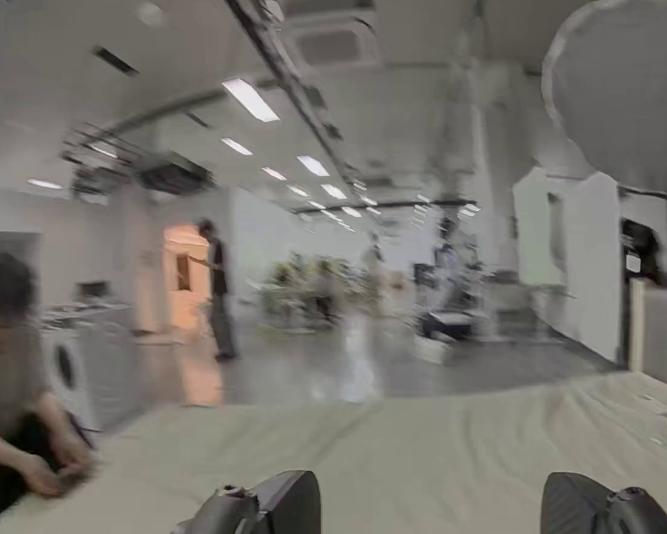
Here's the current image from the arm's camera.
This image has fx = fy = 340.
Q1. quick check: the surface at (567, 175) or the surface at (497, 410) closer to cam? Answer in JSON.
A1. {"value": "surface at (497, 410)"}

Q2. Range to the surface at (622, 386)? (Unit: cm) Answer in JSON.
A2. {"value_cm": 85}

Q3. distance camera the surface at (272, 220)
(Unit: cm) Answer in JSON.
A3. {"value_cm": 778}

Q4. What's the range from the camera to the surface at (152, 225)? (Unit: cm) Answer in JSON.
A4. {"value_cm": 739}

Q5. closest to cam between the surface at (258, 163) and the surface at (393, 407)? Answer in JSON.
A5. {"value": "surface at (393, 407)"}

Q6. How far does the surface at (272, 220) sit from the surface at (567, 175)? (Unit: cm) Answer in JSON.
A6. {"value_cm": 632}

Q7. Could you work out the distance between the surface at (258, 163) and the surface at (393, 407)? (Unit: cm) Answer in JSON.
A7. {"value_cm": 785}

